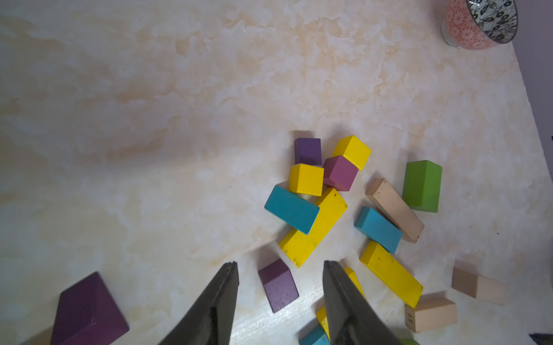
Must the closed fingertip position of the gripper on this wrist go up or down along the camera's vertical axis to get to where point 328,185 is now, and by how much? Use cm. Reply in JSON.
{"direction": "up", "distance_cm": 2.7}

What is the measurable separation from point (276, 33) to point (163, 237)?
0.843 ft

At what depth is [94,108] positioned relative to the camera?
183mm

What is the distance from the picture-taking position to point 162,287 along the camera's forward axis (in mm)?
184

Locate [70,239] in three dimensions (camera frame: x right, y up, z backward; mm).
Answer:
(-181, -61, -168)

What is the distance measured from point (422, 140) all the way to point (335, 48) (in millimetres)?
190

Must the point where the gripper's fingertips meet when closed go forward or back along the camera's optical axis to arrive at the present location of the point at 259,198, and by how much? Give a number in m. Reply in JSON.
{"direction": "forward", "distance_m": 0.125}

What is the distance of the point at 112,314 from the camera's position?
16.3cm

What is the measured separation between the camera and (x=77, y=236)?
0.556ft

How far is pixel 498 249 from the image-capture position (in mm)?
327

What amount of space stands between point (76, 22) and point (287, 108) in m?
0.222

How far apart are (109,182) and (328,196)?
0.224 metres

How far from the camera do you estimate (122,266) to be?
0.177 meters

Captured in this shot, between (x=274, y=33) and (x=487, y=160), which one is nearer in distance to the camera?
(x=274, y=33)

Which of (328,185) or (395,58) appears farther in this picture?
(395,58)

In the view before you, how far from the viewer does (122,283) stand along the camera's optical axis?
0.176 meters

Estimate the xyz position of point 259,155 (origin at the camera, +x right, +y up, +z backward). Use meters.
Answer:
(-0.022, 0.010, -0.225)

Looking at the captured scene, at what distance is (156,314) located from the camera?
0.181m

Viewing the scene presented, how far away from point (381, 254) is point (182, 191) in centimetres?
24.4

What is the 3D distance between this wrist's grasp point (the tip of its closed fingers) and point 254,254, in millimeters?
127

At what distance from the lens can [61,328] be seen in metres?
0.144

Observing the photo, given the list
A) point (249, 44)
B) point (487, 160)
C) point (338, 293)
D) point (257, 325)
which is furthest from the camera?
point (487, 160)

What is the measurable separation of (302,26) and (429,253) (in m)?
0.352

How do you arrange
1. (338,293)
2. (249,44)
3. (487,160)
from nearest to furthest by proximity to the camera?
1. (338,293)
2. (249,44)
3. (487,160)

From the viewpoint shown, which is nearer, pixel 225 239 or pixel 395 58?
pixel 225 239

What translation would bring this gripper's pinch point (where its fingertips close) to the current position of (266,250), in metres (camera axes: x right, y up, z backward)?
(-0.014, -0.039, -0.121)

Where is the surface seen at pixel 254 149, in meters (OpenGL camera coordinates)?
(-0.028, 0.017, -0.224)
